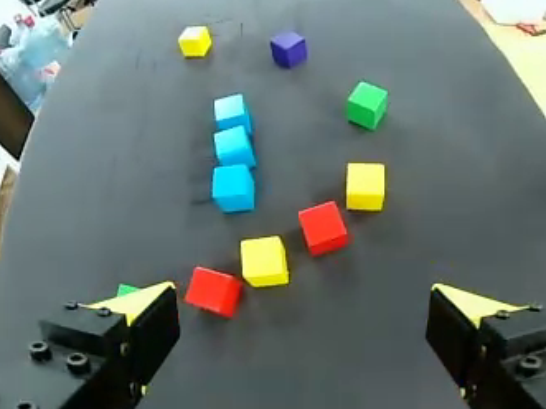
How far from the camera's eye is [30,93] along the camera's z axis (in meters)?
1.663

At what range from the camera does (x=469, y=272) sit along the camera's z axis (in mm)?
249

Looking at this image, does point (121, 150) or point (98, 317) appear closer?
point (98, 317)

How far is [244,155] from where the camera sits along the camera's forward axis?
0.317 metres

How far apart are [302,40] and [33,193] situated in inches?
15.42

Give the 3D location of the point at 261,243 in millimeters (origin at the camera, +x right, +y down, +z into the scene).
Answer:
(-9, 30, 265)

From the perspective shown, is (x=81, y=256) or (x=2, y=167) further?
(x=2, y=167)

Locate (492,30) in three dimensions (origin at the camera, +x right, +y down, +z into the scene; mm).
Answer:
(1169, -906, 1410)

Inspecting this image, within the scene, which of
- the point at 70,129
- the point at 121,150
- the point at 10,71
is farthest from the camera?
the point at 10,71

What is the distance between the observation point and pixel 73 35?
1.990 metres

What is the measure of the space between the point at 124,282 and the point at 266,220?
147 millimetres

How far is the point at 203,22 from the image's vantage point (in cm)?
47.5

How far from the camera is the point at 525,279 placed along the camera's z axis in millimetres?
233

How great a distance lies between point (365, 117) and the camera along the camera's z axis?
32.1 centimetres

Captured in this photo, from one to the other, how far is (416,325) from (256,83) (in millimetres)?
308

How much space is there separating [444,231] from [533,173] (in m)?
0.122

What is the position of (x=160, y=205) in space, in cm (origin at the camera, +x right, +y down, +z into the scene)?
(-11.1, 0.3, 33.3)

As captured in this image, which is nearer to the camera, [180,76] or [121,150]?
[121,150]

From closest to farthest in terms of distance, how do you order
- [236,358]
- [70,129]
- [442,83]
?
[236,358]
[442,83]
[70,129]

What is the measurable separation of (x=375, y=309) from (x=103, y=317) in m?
0.221

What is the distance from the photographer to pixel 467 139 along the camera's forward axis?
30.5 cm

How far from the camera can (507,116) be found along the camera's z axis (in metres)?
0.308

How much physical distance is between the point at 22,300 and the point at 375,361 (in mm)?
363
